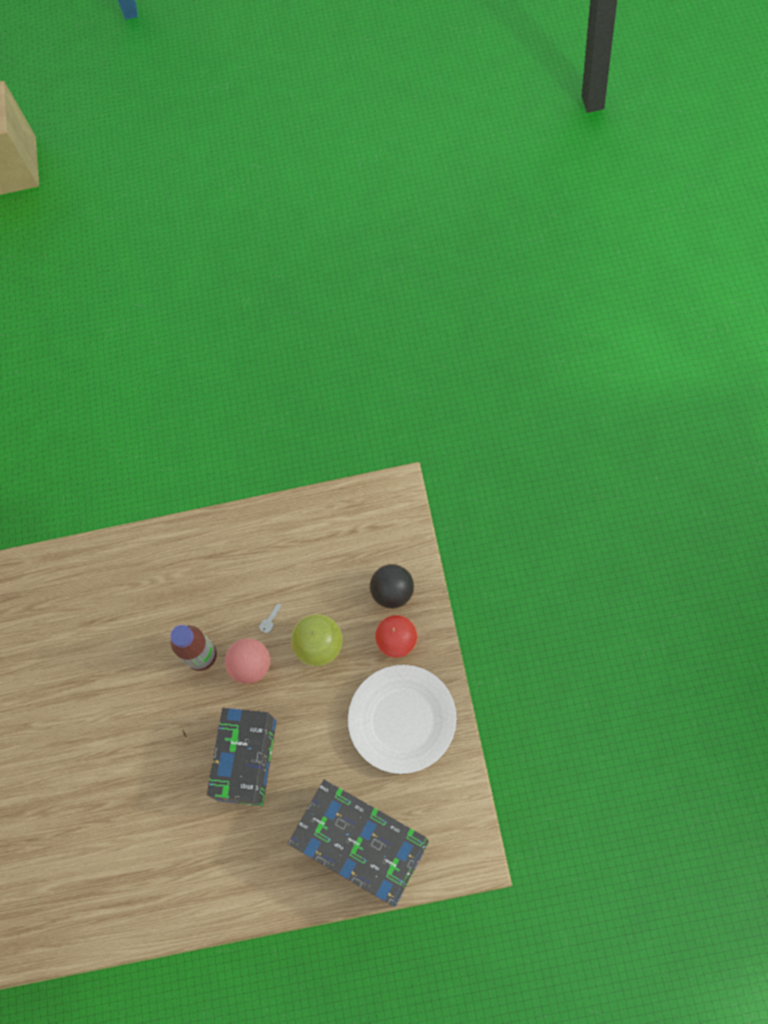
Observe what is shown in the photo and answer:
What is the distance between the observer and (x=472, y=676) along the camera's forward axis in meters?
2.270

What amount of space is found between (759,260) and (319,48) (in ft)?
4.369

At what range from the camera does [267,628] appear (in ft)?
5.423

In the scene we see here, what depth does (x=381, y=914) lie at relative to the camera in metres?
2.109

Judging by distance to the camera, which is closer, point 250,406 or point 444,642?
point 444,642

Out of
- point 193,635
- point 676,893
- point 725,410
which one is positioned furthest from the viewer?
point 725,410

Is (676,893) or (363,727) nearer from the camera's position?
(363,727)

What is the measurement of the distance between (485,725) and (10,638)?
988 mm

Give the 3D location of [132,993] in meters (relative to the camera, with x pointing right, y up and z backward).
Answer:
(-0.489, -0.936, -2.100)

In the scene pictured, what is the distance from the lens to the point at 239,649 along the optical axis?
1580mm

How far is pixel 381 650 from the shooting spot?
1590 millimetres

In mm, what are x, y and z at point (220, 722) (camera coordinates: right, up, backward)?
(-233, -301, -1543)

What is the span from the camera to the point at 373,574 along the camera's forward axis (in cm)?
162.1

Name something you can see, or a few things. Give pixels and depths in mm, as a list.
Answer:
- bottle [193,647]: 1561 mm
- ball [247,661]: 1572 mm

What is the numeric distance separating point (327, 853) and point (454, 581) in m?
0.977

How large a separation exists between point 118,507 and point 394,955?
115.4 cm

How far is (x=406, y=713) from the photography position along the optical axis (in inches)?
62.22

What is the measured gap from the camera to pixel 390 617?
1.593 m
